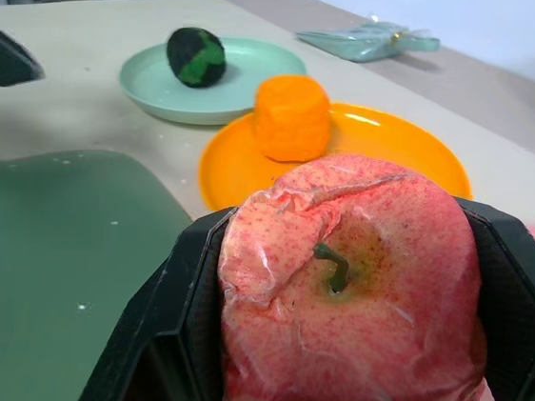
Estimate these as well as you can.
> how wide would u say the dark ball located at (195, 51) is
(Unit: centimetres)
~5.8 centimetres
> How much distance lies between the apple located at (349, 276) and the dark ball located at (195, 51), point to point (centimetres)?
~36.3 centimetres
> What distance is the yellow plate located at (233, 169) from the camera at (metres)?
~0.288 metres
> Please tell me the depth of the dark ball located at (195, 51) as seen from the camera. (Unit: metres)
~0.376 metres
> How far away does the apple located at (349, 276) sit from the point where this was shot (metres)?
~0.070 metres
